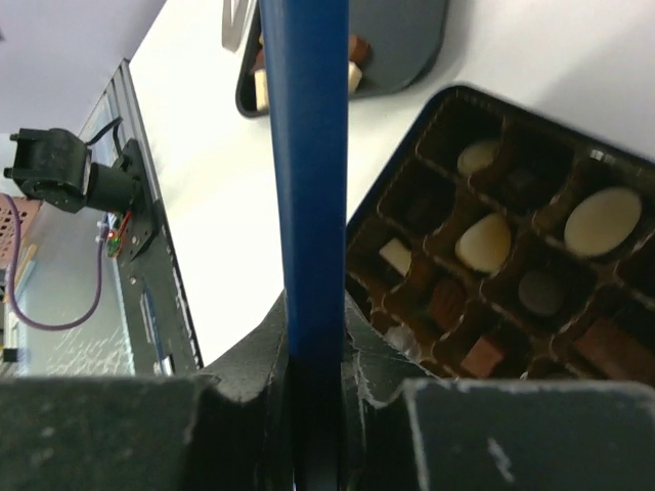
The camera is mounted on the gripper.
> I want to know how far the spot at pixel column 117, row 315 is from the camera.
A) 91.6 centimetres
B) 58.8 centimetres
B) 58.8 centimetres
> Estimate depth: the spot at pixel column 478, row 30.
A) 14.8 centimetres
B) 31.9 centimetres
B) 31.9 centimetres
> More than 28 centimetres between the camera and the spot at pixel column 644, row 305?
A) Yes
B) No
B) No
